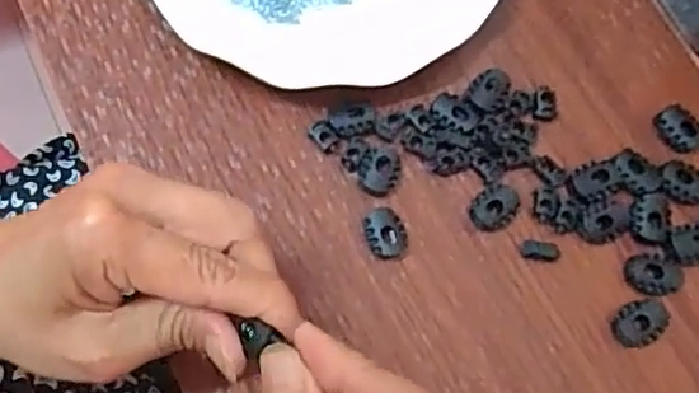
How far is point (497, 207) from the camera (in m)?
0.333
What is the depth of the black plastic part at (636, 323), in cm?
32.3
